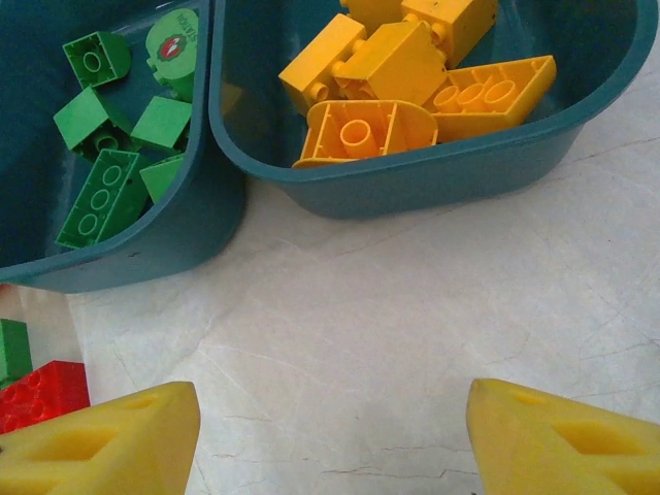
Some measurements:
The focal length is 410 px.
Question: How wide must the gripper open to fit around the green lego at <99, 57>? Tell me briefly.
Answer: Close to 4.1 cm.

Question: Distance from camera: which is greater, the yellow brick at <307, 81> or the green lego at <99, 57>? Tell me briefly.
Answer: I think the green lego.

Question: Which of these two is further from the camera: the green brick at <17, 366>, the teal container at <599, 41>? Tell me briefly.
Answer: The green brick, it's more distant.

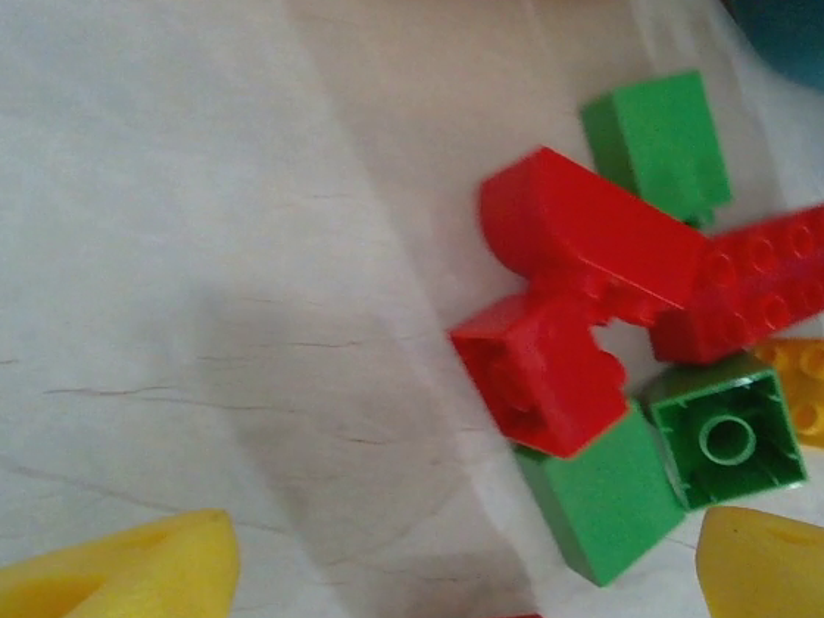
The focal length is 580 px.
Question: How wide must the gripper open to fit around the studded red lego at <567, 230>? Tell me briefly.
Answer: Close to 2.6 cm.

Question: Distance from camera: which is greater, the green brick at <606, 499> or the studded red lego at <567, 230>? Tell me briefly.
Answer: I think the green brick.

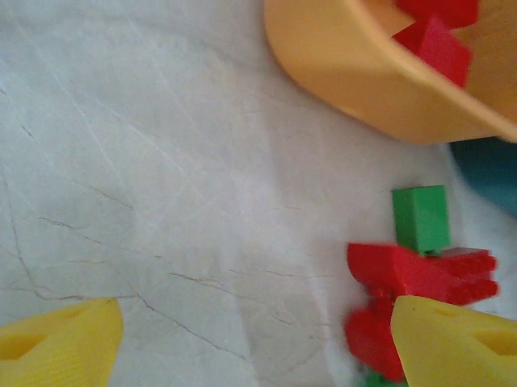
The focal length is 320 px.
Question: How wide must the gripper open to fit around the green brick at <418, 205>? Tell me briefly.
Answer: Close to 3.4 cm.

Question: Distance from camera: which is greater, the yellow-orange container at <336, 47> or the red lego at <428, 38>? Tell me briefly.
Answer: I think the red lego.

